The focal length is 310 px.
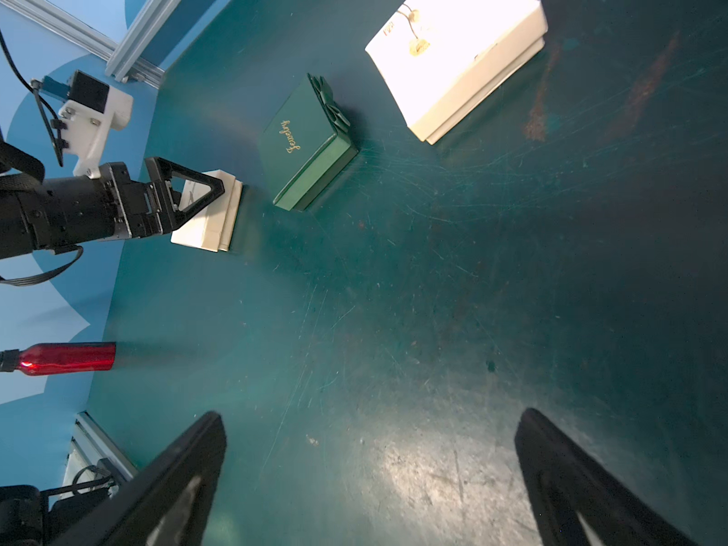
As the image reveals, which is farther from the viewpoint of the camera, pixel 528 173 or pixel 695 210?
pixel 528 173

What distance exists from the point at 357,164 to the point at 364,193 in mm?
29

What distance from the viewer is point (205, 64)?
1.806 ft

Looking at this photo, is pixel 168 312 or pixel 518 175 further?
pixel 168 312

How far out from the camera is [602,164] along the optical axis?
0.158m

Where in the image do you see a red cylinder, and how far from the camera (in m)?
(68, 359), 0.505 m

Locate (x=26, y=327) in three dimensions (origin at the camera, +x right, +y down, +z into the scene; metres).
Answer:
(-0.633, 0.096, 0.571)

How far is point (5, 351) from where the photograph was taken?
18.37 inches

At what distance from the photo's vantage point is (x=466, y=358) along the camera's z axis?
0.184 meters

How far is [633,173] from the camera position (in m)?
0.150

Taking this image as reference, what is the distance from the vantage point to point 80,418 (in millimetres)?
600

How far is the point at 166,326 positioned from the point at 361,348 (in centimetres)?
35.6

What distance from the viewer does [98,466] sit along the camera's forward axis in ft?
1.569

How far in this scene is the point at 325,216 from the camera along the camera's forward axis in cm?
28.0

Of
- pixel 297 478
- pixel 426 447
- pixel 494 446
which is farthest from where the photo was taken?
pixel 297 478

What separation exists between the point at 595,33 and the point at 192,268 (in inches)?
18.36

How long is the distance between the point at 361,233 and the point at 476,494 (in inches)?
6.86

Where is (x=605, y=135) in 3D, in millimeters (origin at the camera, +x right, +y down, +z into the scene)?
(127, -67, 159)
